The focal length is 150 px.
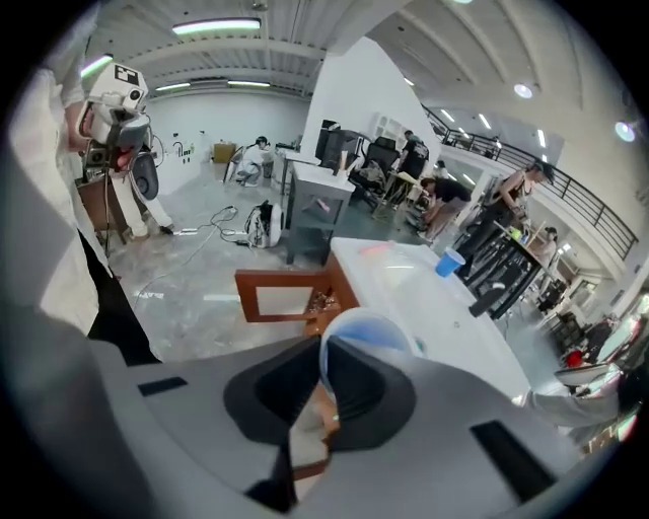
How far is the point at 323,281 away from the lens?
0.455 meters

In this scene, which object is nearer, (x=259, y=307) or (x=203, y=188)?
(x=259, y=307)

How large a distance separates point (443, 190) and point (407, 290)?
209.2 cm

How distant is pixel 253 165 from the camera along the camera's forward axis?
8.369 feet

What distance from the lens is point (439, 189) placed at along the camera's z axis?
1691 mm

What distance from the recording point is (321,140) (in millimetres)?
2256

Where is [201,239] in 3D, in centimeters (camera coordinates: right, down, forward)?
(-127.9, -20.3, 129.2)

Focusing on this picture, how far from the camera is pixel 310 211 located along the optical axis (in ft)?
4.341

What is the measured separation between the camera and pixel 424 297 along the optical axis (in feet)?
1.299

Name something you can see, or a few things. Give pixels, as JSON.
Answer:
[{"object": "black faucet", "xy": [497, 293]}]

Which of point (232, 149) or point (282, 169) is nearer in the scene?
point (282, 169)

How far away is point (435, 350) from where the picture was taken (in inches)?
12.85

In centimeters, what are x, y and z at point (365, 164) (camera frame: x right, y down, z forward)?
(62.4, -153.8, 220.1)

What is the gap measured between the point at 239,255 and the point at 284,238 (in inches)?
20.15

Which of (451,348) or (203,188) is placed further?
(203,188)

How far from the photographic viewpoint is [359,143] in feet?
6.691

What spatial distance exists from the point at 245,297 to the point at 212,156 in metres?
5.297

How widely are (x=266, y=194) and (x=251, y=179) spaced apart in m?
0.618
